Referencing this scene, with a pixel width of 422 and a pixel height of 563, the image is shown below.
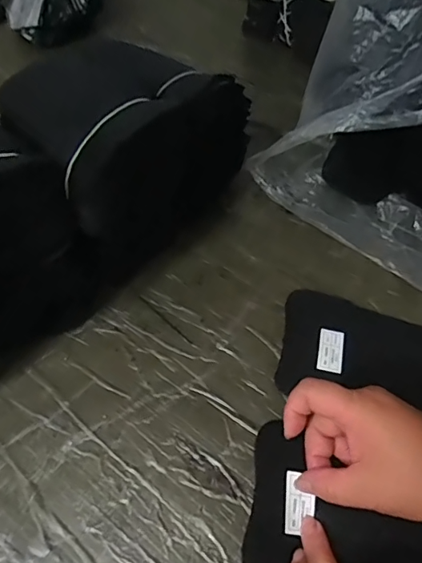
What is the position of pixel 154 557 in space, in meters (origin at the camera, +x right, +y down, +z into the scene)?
(-0.041, 0.200, 0.332)

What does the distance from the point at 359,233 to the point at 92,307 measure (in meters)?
0.282

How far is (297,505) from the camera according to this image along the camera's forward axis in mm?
328

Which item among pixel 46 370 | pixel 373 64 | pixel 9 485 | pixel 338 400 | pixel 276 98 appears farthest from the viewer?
pixel 276 98

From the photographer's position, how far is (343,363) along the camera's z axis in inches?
16.43

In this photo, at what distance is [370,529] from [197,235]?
310mm

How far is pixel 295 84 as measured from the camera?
66.3 centimetres

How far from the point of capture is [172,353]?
43.0cm

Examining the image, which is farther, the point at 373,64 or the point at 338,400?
the point at 373,64

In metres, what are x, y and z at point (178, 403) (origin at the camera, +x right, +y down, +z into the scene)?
(-0.028, 0.105, 0.401)

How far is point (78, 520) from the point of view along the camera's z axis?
34.4 centimetres

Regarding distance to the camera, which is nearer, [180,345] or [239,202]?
[180,345]

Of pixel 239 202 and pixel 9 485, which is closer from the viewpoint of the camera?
pixel 9 485

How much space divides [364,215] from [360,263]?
0.203ft

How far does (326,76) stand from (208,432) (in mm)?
399

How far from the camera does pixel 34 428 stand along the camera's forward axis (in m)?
0.384

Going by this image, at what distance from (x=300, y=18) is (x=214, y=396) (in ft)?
1.732

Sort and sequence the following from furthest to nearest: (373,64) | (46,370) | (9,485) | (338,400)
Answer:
(373,64)
(46,370)
(9,485)
(338,400)

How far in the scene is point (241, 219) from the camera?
1.732 feet

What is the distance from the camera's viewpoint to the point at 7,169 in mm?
317

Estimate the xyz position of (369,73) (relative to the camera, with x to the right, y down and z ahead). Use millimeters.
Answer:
(150, -198, 468)

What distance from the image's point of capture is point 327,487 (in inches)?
12.19

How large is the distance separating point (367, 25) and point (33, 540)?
53.4 centimetres
